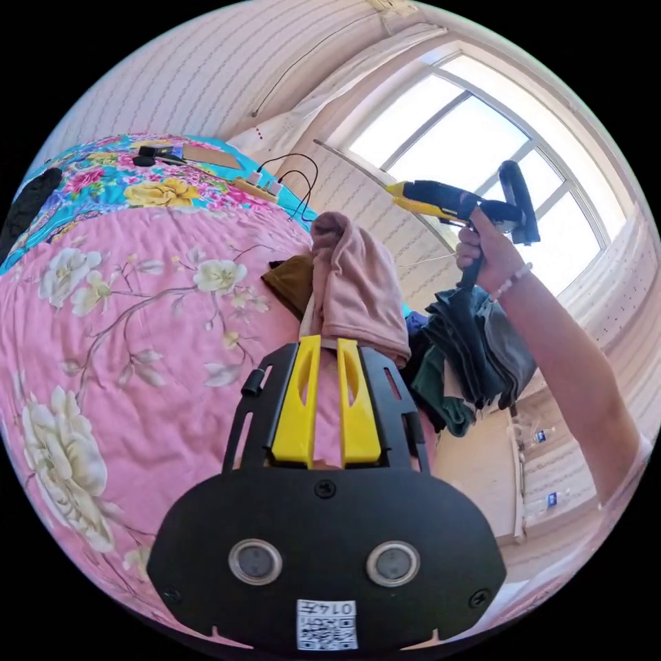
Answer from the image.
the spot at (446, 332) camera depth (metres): 0.337
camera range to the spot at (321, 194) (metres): 1.137
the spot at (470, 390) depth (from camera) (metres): 0.312
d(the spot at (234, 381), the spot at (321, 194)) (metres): 1.403
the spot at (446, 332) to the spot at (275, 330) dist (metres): 0.312
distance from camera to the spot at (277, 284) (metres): 0.336
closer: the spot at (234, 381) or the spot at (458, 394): spot at (234, 381)
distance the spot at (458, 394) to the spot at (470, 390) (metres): 0.027
